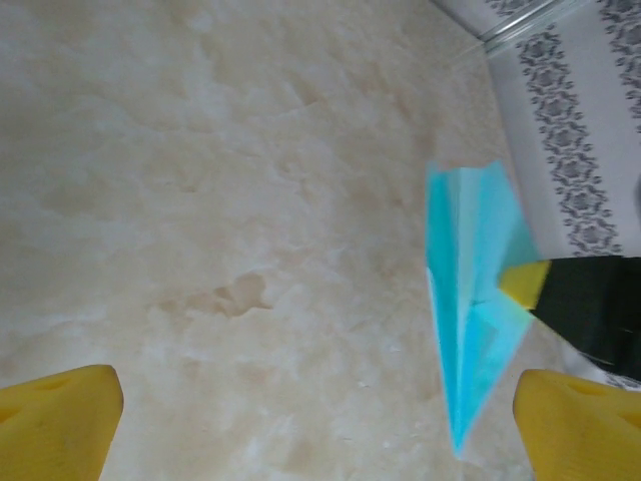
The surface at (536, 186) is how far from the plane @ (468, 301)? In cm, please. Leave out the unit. 59.4
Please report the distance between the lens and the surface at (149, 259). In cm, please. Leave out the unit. 22.7
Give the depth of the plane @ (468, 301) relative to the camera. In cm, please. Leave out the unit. 25.6
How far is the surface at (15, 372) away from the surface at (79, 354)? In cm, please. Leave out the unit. 2.6
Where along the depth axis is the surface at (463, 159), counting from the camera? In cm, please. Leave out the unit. 55.4
